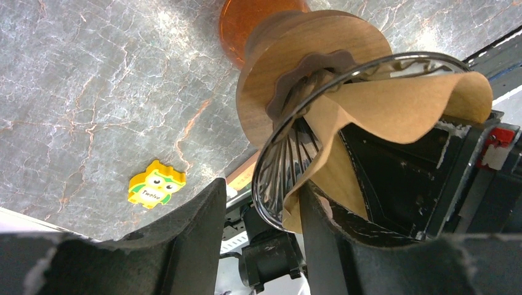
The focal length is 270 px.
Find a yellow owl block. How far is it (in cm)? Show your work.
Location: (152, 185)
Endpoints: (135, 203), (172, 167)
Span in the image = sqrt((172 - 135)**2 + (203 - 167)**2) = 52 px
Actual span ~ 7.2 cm
Depth = focal length * actual span / span in the image = 270 * 7.2 / 52 = 37.4 cm
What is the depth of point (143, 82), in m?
0.271
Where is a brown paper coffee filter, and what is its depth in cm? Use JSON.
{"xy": [396, 107], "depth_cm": 7.8}
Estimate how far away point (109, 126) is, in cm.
29.4
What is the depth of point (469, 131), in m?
0.099
